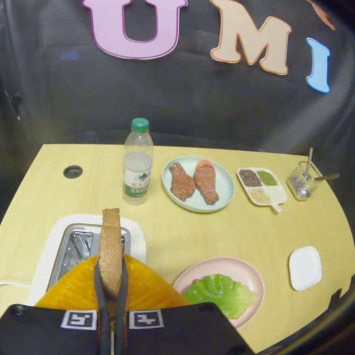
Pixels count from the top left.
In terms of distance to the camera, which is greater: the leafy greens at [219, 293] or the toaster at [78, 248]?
leafy greens
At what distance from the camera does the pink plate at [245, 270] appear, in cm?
38.5
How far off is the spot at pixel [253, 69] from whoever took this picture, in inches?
24.9
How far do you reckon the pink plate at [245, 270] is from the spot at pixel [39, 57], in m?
0.909
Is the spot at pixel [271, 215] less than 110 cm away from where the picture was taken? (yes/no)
yes
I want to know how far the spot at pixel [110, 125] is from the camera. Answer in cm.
73.1
